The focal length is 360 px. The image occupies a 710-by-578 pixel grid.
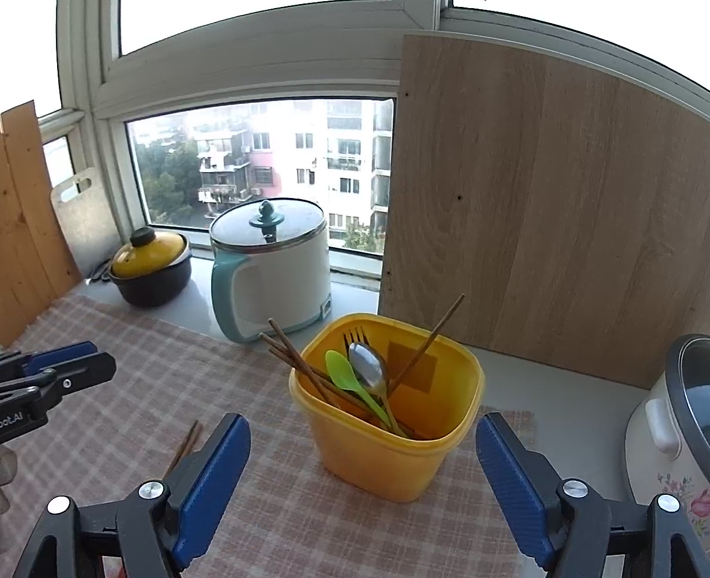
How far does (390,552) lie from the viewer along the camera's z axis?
0.259 metres

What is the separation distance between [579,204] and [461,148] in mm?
160

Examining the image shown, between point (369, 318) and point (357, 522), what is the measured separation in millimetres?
199

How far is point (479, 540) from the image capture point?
262 mm

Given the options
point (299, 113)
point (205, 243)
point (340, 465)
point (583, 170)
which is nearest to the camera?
point (340, 465)

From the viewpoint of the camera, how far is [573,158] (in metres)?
0.341

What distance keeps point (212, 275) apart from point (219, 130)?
1.160 feet

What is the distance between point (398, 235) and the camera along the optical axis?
1.526 ft

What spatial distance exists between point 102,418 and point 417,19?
66.1cm

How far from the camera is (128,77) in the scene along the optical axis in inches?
20.10

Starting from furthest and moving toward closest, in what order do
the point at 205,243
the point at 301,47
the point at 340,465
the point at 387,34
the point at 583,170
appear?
the point at 205,243
the point at 301,47
the point at 387,34
the point at 583,170
the point at 340,465

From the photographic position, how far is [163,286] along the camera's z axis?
54.9cm

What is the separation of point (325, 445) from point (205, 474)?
0.230m

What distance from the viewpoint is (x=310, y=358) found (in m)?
0.291

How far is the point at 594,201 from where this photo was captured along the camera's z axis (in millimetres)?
350

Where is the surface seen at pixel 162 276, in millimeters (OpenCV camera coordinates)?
(-323, -27, 535)

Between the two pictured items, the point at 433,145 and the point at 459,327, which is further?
the point at 459,327

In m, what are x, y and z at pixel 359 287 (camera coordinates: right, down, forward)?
(0.007, -0.002, 0.611)

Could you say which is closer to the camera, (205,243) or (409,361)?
(409,361)

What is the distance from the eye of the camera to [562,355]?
44.2cm

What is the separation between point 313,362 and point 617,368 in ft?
1.458

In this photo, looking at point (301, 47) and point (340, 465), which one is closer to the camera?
point (340, 465)

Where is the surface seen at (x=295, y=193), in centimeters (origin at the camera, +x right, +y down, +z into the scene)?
(-11.0, -17.8, 63.4)
